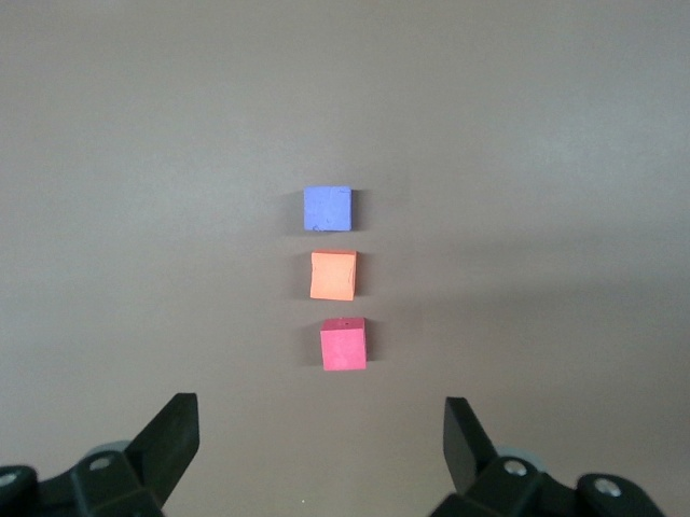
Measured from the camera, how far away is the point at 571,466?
649 mm

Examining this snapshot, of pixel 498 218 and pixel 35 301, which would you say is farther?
pixel 35 301

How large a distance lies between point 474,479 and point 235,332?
1.887 ft

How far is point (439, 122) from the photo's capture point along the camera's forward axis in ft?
1.948

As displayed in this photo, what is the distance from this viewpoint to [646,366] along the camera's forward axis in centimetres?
62.4

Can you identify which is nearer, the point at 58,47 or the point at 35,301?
the point at 58,47

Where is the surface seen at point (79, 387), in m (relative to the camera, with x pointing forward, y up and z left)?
(0.671, -0.201, 0.436)

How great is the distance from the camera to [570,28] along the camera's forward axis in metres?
0.570

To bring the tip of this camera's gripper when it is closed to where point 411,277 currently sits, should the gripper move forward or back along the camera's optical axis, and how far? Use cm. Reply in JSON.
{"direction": "forward", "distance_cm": 46.0}

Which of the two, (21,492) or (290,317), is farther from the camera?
(290,317)

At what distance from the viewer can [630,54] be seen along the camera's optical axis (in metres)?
0.570

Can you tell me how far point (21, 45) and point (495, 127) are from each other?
697 millimetres

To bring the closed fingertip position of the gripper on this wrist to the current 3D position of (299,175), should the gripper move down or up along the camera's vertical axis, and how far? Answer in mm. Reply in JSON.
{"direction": "up", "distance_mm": 191}

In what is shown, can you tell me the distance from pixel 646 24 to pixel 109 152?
0.781 m

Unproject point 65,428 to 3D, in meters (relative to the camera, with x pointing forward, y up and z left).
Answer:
(0.681, -0.272, 0.466)

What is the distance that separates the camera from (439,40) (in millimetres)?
579

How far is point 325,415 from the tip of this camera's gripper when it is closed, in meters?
0.525

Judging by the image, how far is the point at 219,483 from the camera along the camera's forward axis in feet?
2.238

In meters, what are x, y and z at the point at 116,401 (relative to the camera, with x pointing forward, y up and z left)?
(0.671, -0.224, 0.375)

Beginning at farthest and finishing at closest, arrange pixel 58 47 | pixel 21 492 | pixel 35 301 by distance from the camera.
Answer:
pixel 35 301 > pixel 58 47 > pixel 21 492

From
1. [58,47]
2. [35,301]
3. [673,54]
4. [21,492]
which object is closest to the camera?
[21,492]

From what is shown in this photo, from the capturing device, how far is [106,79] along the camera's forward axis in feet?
1.991

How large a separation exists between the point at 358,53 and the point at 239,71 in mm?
172

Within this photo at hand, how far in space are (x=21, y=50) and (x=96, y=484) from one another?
2.468ft

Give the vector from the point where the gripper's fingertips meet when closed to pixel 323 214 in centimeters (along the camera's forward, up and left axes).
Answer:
(39.6, 12.7, 2.2)

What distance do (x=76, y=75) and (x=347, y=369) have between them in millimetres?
596

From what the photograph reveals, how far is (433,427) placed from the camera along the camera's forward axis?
0.652 meters
